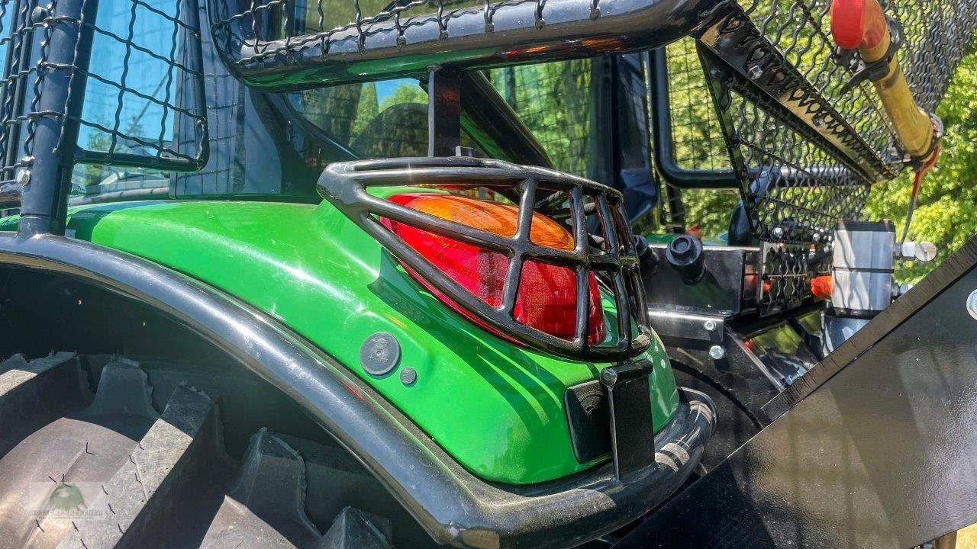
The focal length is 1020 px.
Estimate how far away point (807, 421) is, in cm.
136.3
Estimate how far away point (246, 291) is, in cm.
121.5
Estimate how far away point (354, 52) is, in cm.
137.2
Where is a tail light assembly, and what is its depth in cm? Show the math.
Pixel: (506, 247)
Edge pixels: (330, 165), (647, 318)
Size in pixels = √((647 - 330)² + (318 - 165)²) = 352 px
Physical size ≈ 40.2 cm
Distance from the camera = focal length · physical size / size in pixels = 1020 · 40.2 / 352 = 116.5 cm
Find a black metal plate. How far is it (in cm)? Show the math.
Pixel: (588, 420)
Edge pixels: (585, 383), (592, 459)
Size in pixels = √((592 - 585)² + (459 - 383)²) = 76 px
Physical size ≈ 9.0 cm
Distance from the camera = focal length · physical size / size in pixels = 1020 · 9.0 / 76 = 120.8 cm
